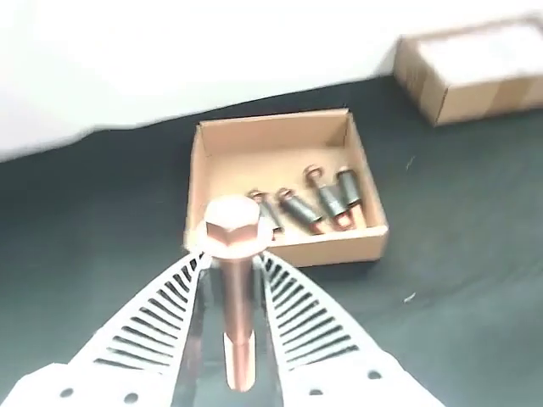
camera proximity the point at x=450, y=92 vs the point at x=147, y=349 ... point at x=147, y=349
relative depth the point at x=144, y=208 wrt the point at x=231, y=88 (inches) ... -3.6
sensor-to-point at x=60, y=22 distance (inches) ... 17.0
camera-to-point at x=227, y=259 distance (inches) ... 4.4
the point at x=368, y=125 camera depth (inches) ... 20.8
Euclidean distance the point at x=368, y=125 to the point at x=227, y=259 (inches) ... 18.1
